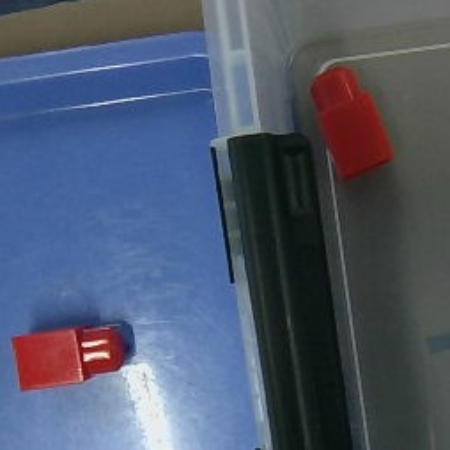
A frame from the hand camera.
> Once the image is turned upside down by a half-turn rotation, is the small red plastic block at (353, 130) on the right or left of the black plastic latch bar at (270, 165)?
left
> Scanning the image column by column from left to right, which do you reach first, the small red plastic block at (353, 130) or the black plastic latch bar?
the black plastic latch bar
